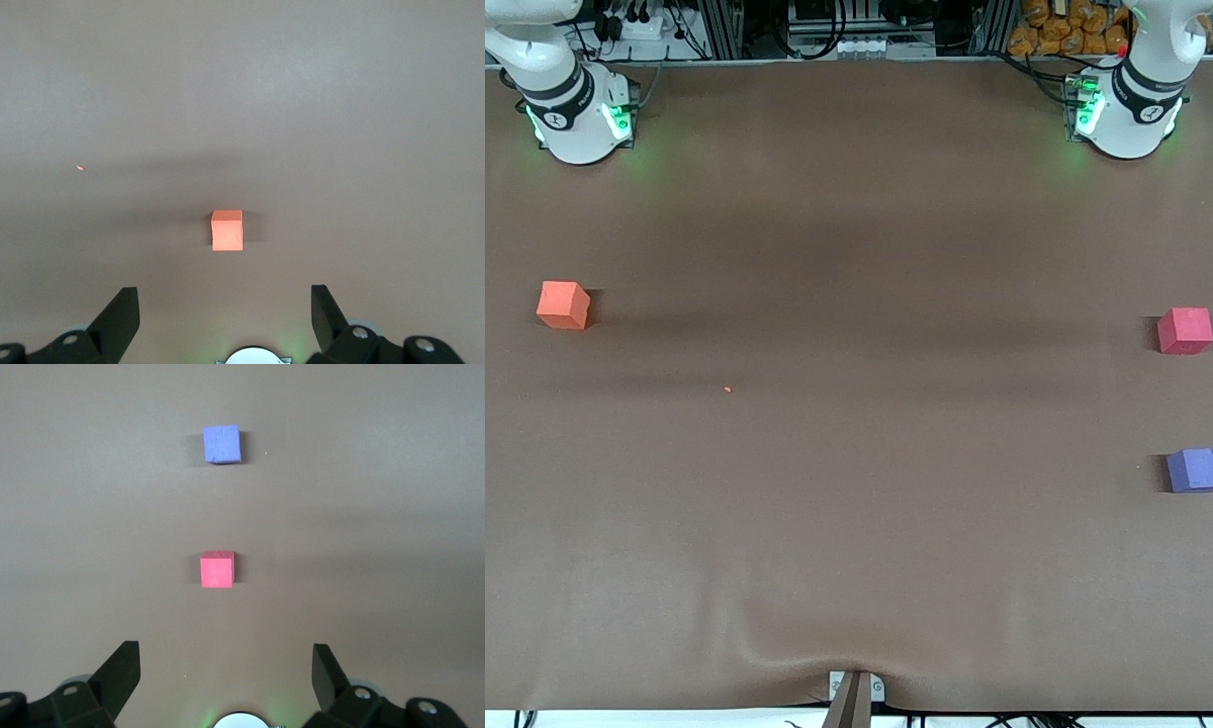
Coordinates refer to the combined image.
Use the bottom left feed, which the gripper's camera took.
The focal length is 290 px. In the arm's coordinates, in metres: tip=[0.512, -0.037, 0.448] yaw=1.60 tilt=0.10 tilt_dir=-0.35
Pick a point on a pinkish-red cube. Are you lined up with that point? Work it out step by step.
Pinkish-red cube: at (217, 569)
Going straight down, the gripper lands at: (248, 539)
Gap right in the image: about -0.058 m
Gap up in the image: about -0.048 m
Image right, in the arm's axes = (cos(yaw), sin(yaw)) = (cos(1.60), sin(1.60)) = (-0.029, 1.000)
Image up, in the arm's axes = (-sin(yaw), cos(yaw)) = (-1.000, -0.029)
Move = gap right * image right + gap up * image up = -0.058 * (-0.029, 1.000) + (-0.048) * (-1.000, -0.029) = (0.050, -0.057) m
Goal = tip + move = (0.512, -0.037) + (0.050, -0.057) = (0.562, -0.094) m
Distance to move = sqrt(0.050^2 + (-0.057)^2) = 0.076 m
Lined up (within 0.02 m)? 0.076 >= 0.02, so no
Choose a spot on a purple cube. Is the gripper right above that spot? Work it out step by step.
Purple cube: at (221, 444)
Going straight down, the gripper lands at: (248, 539)
Gap right in the image: about -0.040 m
Gap up in the image: about 0.179 m
Image right, in the arm's axes = (cos(yaw), sin(yaw)) = (cos(1.60), sin(1.60)) = (-0.029, 1.000)
Image up, in the arm's axes = (-sin(yaw), cos(yaw)) = (-1.000, -0.029)
Move = gap right * image right + gap up * image up = -0.040 * (-0.029, 1.000) + 0.179 * (-1.000, -0.029) = (-0.178, -0.045) m
Goal = tip + move = (0.512, -0.037) + (-0.178, -0.045) = (0.334, -0.082) m
Distance to move = sqrt((-0.178)^2 + (-0.045)^2) = 0.184 m
Lined up (within 0.02 m)? 0.184 >= 0.02, so no
